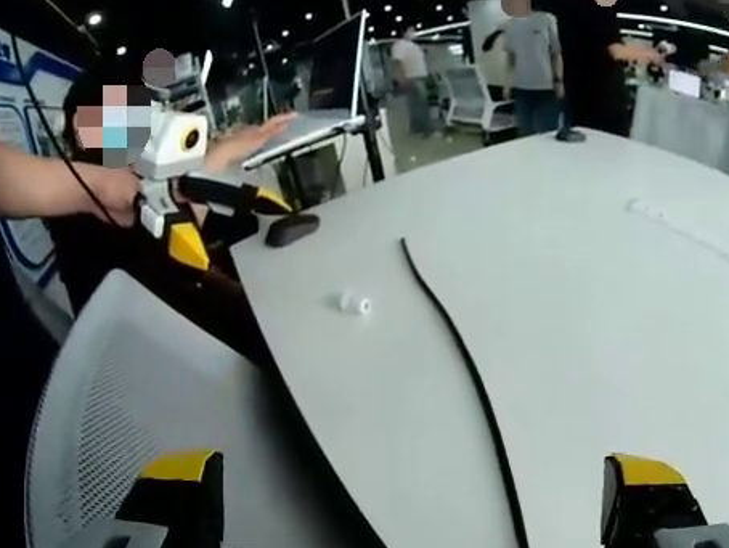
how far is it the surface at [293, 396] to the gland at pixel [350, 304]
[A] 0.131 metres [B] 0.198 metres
A
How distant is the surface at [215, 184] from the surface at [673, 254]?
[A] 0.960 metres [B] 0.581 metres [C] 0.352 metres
B
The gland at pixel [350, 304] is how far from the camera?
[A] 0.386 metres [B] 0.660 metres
A
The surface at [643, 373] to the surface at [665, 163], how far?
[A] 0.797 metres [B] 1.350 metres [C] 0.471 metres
A
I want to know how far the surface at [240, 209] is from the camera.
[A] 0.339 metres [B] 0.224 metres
A
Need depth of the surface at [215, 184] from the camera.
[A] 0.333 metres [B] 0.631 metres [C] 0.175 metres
A
